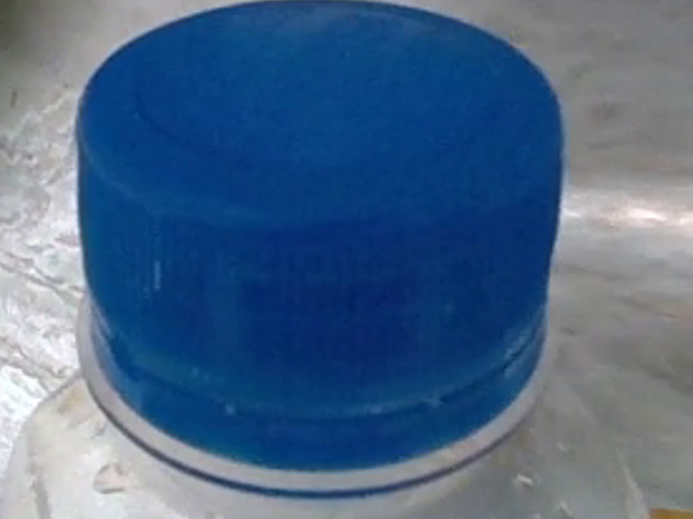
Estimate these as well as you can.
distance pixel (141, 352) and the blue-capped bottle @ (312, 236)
1.4 cm
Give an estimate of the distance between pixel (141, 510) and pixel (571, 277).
6.3 cm
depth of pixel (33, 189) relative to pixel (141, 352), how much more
9.3 cm
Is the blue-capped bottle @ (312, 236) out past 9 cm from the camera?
no
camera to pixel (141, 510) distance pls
6.6 cm
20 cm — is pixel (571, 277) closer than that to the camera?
yes
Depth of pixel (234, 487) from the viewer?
6.3 cm
